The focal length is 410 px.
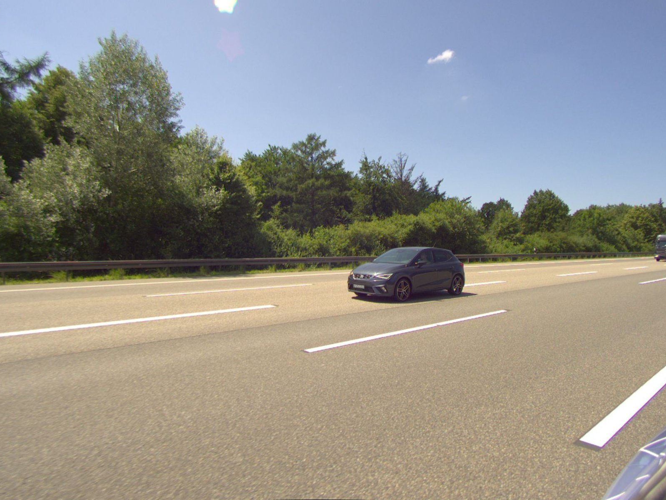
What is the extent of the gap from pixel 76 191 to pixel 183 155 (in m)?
9.32

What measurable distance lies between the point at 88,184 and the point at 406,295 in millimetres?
17024

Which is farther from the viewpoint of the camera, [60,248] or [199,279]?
[60,248]

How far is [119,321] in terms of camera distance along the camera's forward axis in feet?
25.6

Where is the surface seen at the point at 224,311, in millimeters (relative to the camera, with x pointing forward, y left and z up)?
(9014, 2382, -1302)

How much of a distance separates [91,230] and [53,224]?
165cm

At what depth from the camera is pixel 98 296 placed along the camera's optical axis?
1112 centimetres

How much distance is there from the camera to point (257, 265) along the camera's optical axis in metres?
26.2

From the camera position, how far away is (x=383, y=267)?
1158 cm

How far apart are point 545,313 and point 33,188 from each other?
74.9ft

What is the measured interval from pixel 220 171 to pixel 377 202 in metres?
41.8

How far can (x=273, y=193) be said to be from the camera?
2225 inches

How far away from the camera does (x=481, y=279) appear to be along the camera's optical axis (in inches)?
715

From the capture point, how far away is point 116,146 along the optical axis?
1950 cm

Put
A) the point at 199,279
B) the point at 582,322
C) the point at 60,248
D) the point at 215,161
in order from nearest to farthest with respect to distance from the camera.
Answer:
the point at 582,322
the point at 199,279
the point at 60,248
the point at 215,161

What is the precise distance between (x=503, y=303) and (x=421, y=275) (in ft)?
7.16

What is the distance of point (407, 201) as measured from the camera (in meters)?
68.1

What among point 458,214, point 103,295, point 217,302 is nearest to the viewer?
point 217,302

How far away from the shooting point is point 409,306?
1016cm

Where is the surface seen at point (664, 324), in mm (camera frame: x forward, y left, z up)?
(8111, -6343, -1375)

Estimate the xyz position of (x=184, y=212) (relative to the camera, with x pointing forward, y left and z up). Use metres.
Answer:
(23.97, 8.74, 2.12)

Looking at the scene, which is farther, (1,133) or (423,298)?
(1,133)
